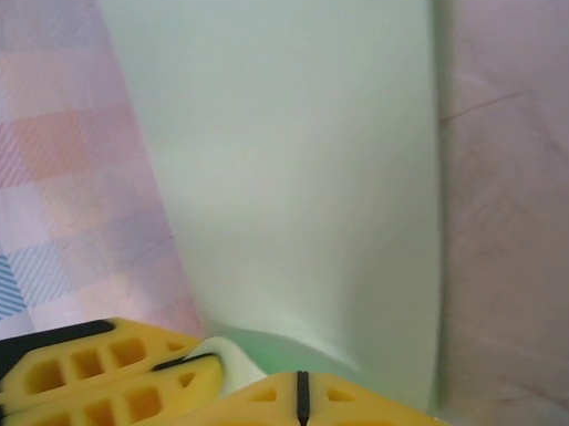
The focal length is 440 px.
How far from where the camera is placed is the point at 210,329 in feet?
0.507

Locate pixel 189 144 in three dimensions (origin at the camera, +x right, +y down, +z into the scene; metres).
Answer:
(-0.027, -0.019, 0.125)

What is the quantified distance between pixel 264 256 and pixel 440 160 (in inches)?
2.28

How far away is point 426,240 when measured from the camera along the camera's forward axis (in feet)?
0.245

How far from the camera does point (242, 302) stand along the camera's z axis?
0.130 metres

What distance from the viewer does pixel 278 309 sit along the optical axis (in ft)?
0.382

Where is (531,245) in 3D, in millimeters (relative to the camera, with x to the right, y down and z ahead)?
(36, 5, 61)

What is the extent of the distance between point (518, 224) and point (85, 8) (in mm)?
150

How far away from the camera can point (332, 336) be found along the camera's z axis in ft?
0.336

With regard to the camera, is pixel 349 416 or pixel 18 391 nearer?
pixel 349 416

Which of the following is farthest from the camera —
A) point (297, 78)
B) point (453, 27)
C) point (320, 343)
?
point (320, 343)

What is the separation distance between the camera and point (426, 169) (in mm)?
71

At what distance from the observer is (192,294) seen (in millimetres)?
158

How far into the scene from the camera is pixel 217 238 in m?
0.130

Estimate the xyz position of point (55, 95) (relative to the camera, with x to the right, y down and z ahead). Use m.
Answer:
(-0.104, -0.053, 0.203)

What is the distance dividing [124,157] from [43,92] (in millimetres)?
86

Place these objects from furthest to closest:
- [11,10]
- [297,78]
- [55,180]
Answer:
[55,180], [11,10], [297,78]

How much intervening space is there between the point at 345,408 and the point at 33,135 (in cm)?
25.6

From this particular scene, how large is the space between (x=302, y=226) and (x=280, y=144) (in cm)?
1.9

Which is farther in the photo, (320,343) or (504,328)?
(320,343)

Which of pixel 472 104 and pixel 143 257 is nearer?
pixel 472 104

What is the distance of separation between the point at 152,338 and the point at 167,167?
0.187ft

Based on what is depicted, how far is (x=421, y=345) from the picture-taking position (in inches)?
3.23
